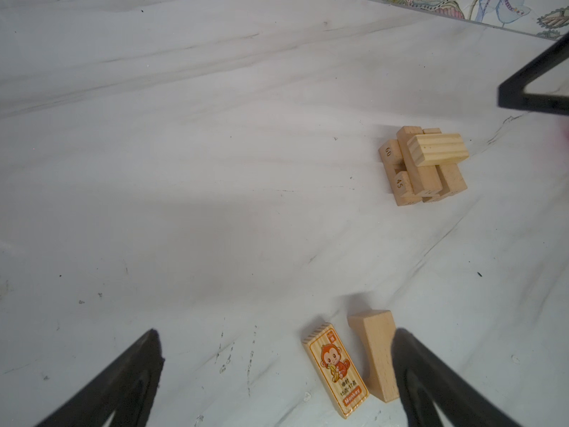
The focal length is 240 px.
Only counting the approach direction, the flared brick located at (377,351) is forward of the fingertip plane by 0.065 m.
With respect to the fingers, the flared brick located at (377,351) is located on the right.
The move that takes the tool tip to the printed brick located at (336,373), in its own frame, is 0.051 m right, 0.118 m down and 0.059 m forward.
